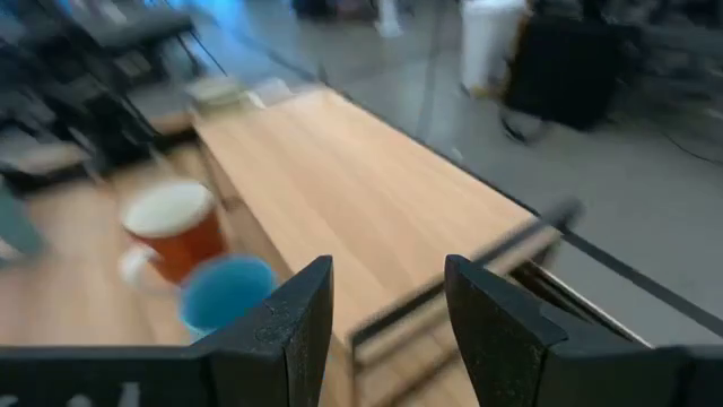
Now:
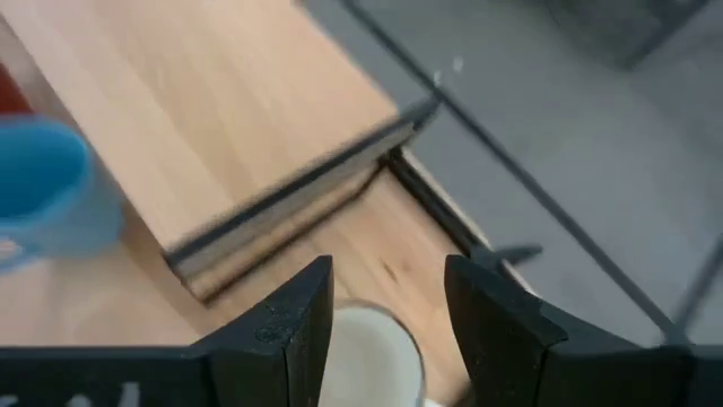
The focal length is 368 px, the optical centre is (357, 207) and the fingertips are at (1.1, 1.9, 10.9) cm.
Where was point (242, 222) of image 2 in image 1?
[403, 315]
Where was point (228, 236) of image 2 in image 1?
[393, 332]
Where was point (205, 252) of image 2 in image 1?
[374, 344]
